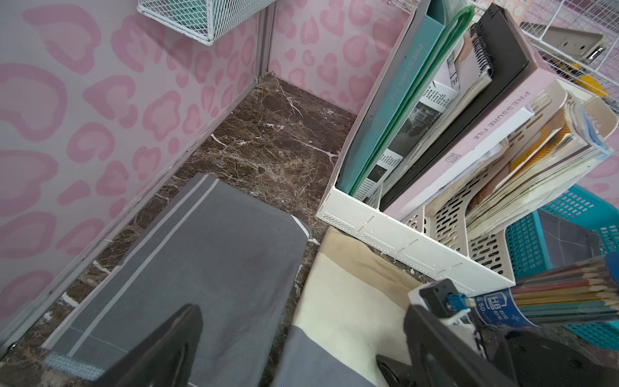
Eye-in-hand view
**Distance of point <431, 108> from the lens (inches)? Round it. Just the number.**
11

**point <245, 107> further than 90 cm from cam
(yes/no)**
No.

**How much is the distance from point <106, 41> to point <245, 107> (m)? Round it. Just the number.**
0.30

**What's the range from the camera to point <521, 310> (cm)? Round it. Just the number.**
34

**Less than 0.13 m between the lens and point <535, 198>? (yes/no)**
No.

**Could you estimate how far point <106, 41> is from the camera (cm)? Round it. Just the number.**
26

